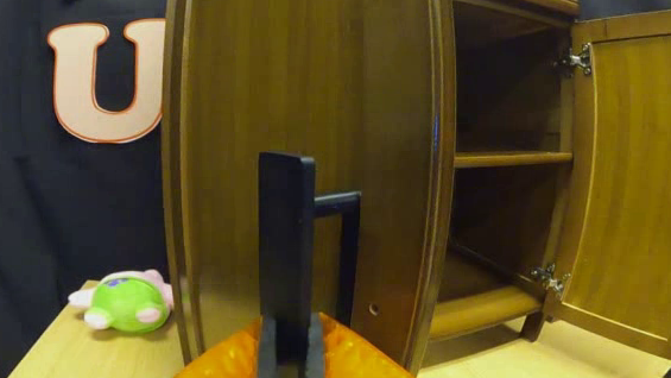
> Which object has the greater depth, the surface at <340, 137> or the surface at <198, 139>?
the surface at <198, 139>
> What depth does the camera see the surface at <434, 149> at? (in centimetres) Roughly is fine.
13 cm
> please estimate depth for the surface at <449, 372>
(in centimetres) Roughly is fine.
53 cm
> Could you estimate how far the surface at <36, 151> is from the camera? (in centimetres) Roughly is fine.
68 cm
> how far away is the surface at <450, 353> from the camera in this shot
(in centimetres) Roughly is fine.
59 cm
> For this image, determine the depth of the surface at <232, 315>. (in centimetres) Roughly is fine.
30 cm
